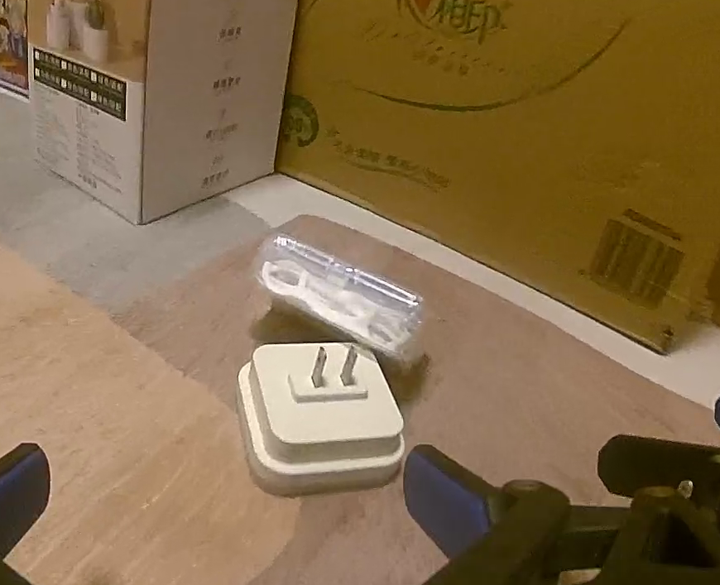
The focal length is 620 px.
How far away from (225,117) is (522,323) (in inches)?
8.87

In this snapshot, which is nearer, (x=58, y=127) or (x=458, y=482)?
(x=458, y=482)

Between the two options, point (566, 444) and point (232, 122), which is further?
point (232, 122)

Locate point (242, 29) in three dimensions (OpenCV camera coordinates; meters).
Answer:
(-0.067, -0.163, 0.352)

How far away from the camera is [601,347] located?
365 millimetres

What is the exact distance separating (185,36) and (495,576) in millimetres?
323

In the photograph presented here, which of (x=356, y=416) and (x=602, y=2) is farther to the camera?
(x=602, y=2)

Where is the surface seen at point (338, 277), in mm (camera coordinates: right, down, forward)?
(-10, -7, 273)

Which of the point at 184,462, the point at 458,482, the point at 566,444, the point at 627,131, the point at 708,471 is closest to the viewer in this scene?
the point at 458,482

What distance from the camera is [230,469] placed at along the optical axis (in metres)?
0.234

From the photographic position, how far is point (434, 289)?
373 mm

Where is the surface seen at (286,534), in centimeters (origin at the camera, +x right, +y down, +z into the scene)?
(-2.5, 9.0, 21.6)

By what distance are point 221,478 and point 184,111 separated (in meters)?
0.221

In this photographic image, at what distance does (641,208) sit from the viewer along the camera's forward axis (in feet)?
1.127

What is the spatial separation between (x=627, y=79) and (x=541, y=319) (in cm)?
15.3

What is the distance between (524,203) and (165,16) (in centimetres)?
24.0

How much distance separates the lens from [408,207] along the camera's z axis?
0.422 meters

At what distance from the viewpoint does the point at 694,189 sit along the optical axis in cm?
32.2

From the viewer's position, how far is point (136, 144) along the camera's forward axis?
328 millimetres

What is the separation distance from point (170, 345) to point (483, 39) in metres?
0.251

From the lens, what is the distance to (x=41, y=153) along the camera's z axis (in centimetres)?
38.8

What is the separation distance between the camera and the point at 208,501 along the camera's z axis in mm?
219

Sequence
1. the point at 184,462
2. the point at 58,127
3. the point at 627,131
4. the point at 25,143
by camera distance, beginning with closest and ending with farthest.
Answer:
1. the point at 184,462
2. the point at 627,131
3. the point at 58,127
4. the point at 25,143
